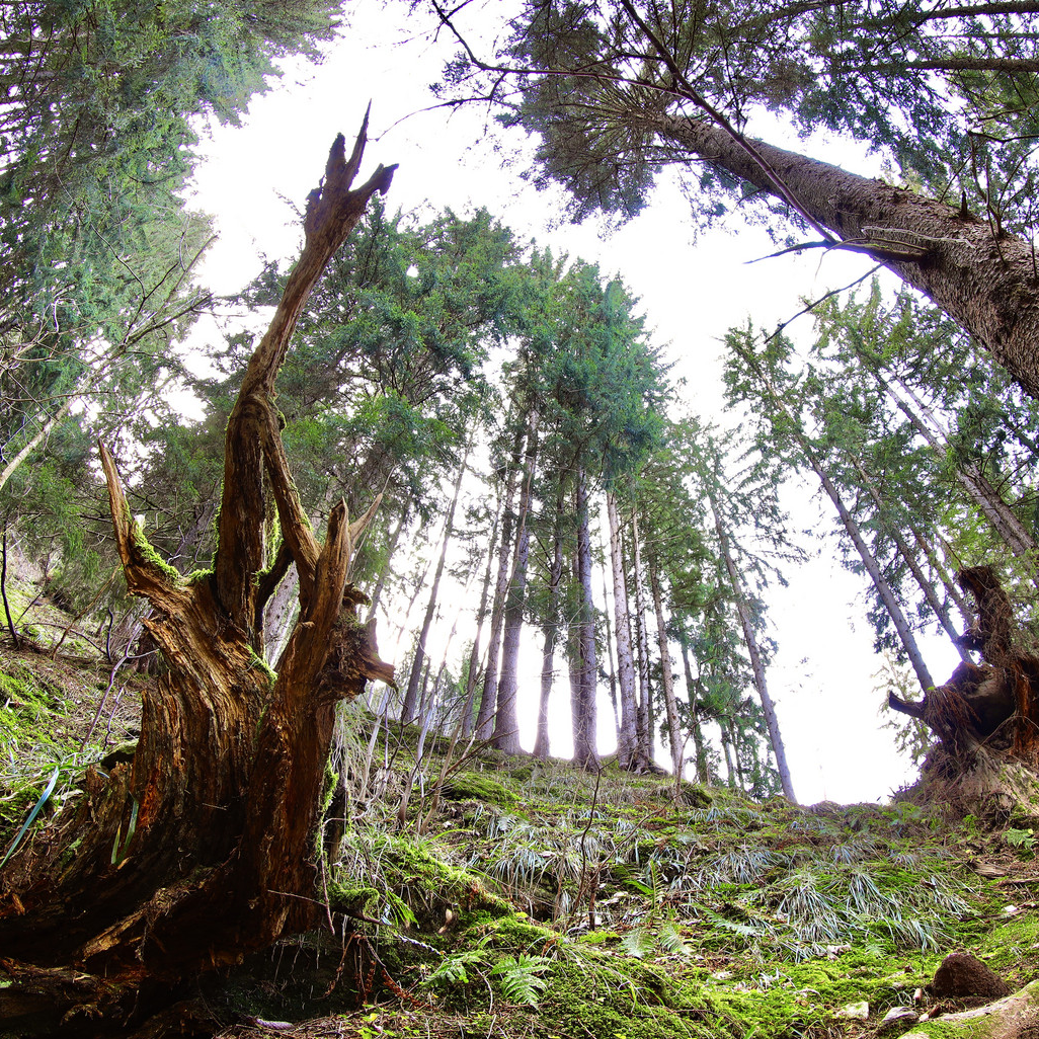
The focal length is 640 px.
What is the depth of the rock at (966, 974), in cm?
245.5
